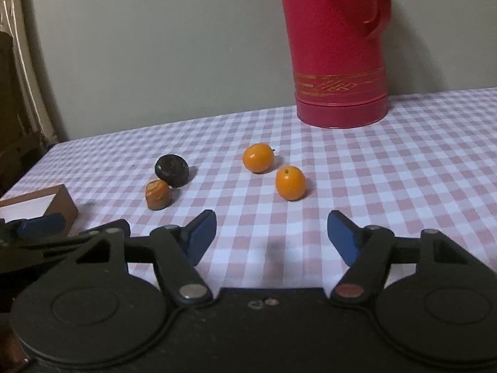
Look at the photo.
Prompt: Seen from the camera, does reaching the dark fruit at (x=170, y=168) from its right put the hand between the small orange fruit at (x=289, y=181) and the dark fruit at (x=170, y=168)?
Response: yes

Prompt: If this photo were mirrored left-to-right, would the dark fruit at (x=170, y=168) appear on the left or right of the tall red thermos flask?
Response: right

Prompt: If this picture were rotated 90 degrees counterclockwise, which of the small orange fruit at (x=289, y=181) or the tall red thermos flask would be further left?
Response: the tall red thermos flask

